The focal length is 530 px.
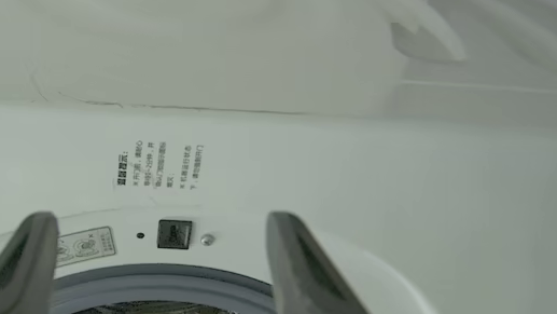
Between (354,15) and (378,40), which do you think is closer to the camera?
(378,40)

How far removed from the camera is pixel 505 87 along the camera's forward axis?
0.39 meters

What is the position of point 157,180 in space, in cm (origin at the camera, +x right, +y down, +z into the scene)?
(-6.8, 1.3, 29.3)

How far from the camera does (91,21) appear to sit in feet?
1.25

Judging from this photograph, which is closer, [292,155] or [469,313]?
[292,155]

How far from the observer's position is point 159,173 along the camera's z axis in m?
0.29

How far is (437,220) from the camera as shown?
1.161 feet

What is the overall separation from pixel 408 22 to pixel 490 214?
0.705ft

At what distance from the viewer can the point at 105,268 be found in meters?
0.35

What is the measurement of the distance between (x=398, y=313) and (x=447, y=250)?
79 mm

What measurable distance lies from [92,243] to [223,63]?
0.14 meters

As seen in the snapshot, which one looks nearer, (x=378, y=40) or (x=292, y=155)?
(x=292, y=155)

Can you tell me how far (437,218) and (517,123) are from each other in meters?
0.07

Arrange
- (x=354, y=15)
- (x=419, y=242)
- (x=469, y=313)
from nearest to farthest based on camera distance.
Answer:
(x=419, y=242)
(x=469, y=313)
(x=354, y=15)

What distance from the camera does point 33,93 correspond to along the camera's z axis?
0.861 ft

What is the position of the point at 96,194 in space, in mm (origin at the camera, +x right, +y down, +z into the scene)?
(-103, 21, 289)

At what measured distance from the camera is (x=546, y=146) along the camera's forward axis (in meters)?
0.34

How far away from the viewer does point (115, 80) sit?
29.2 cm

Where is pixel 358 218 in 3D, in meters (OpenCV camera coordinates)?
(0.046, 0.038, 0.339)

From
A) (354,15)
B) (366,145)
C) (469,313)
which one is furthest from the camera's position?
(354,15)

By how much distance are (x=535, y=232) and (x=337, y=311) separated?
0.33 meters

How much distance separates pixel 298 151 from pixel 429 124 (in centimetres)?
7.3

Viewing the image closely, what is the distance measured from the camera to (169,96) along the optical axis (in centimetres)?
28.6
